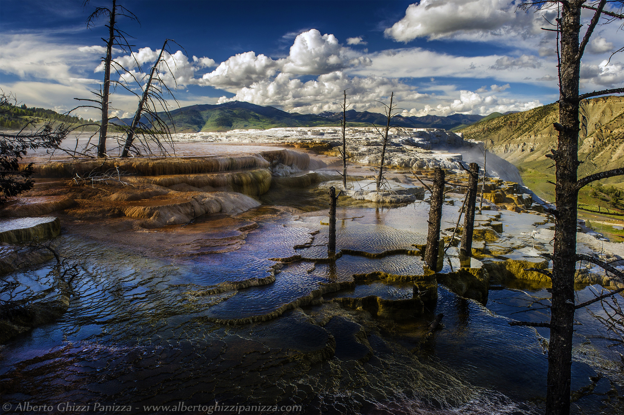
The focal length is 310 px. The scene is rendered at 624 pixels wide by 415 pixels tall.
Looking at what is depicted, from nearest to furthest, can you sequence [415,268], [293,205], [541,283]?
[415,268]
[541,283]
[293,205]

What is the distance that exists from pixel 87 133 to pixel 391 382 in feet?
125

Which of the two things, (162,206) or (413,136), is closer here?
(162,206)

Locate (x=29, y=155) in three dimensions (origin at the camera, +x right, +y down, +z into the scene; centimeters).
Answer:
(-1495, -278, 1647)

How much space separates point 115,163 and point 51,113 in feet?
168

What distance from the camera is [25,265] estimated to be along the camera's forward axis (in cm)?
743

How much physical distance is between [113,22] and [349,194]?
13.8m

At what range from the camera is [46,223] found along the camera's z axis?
8992 millimetres

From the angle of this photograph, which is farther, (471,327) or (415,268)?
(415,268)

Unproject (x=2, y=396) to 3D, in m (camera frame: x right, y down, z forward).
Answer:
(-4.15, 2.53, 4.16)

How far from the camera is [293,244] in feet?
34.0

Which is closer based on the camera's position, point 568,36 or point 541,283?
point 568,36

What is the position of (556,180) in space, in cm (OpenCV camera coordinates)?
(281, -31, 356)

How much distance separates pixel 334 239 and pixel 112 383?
638cm

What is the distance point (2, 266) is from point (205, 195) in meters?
7.36

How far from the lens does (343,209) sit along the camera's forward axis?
16.2m

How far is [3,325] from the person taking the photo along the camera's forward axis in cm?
538

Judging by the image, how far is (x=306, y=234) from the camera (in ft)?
37.6

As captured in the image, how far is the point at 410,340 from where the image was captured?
6.50m

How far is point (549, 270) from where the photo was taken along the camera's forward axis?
950 cm

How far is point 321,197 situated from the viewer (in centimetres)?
1869

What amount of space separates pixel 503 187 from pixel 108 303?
27.9 m

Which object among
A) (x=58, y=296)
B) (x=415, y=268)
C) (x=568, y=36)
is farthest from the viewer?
(x=415, y=268)
